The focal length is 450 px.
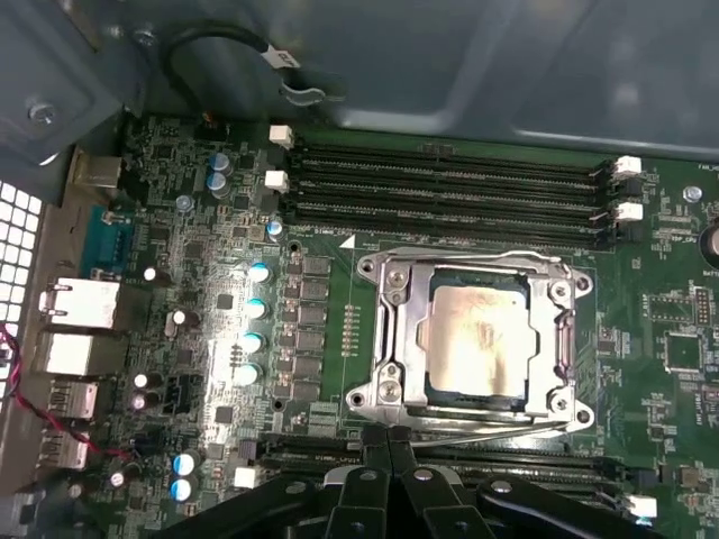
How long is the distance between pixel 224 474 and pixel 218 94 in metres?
0.154

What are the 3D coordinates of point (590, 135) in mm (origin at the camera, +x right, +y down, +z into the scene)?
(103, -62, 196)

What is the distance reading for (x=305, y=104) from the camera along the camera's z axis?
0.612 feet

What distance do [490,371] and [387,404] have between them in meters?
0.044

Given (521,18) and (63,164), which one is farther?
(63,164)

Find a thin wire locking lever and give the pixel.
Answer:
(494, 432)

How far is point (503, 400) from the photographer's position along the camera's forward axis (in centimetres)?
18.0

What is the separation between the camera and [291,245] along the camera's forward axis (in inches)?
7.58

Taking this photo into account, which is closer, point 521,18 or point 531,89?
point 521,18

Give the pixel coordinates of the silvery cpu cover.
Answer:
(413, 326)

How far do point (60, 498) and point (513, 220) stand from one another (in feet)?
0.695

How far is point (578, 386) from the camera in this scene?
0.186 m

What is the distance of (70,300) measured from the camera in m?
0.157

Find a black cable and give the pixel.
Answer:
(229, 33)

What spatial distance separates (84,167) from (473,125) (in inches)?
6.27

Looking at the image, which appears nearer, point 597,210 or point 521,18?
point 521,18

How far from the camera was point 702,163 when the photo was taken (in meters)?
0.206

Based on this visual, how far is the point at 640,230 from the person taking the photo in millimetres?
181

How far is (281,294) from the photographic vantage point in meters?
0.189

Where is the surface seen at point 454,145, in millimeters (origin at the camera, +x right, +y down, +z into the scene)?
(44, -59, 202)
